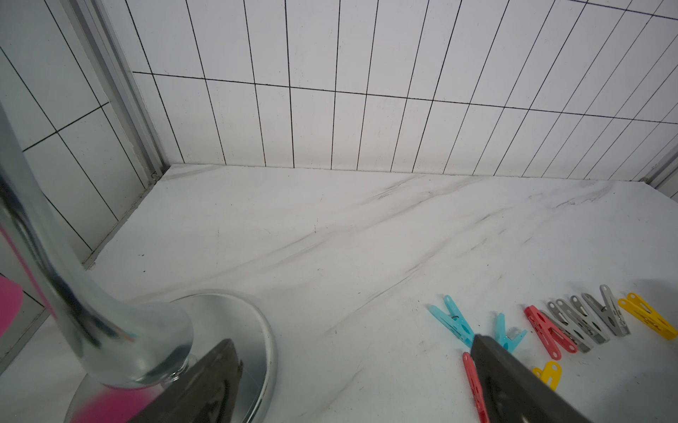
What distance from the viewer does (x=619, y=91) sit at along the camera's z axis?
0.47 meters

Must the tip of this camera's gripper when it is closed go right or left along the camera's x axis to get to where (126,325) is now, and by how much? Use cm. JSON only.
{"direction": "left", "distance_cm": 11.3}

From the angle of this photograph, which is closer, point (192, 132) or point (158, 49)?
point (158, 49)

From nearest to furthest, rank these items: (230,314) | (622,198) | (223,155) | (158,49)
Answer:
(230,314) → (158,49) → (223,155) → (622,198)

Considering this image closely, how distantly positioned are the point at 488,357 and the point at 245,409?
0.19 metres

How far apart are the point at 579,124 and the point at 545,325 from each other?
47.0cm

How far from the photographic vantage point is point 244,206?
0.37m

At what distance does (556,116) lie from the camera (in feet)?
1.62

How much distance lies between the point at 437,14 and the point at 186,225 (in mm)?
474

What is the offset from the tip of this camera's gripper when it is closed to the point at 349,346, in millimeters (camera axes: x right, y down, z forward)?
(-1, 78, 148)

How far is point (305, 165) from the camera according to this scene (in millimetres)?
487

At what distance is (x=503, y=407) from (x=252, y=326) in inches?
8.14

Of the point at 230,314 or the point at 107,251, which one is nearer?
the point at 230,314

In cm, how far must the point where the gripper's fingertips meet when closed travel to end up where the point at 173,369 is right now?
13.5

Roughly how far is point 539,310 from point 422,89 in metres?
0.36

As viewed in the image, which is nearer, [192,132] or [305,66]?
[305,66]

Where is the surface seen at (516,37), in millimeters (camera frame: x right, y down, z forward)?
(278, -273, 398)

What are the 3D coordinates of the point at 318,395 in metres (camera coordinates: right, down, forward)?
(-0.028, 0.152, 0.210)

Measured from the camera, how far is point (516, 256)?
1.190 feet

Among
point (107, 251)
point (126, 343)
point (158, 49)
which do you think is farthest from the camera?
point (158, 49)

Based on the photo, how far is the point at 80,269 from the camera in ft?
0.34

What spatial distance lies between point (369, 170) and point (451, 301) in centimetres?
30.3

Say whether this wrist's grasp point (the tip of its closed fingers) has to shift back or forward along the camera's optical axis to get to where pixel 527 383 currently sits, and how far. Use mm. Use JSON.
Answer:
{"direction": "back", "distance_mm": 27}

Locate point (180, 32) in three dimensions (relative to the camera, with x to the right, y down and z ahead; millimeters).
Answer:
(-245, -243, 343)

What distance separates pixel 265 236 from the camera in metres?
0.33

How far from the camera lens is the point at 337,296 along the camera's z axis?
0.921ft

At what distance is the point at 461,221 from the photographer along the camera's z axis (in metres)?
0.41
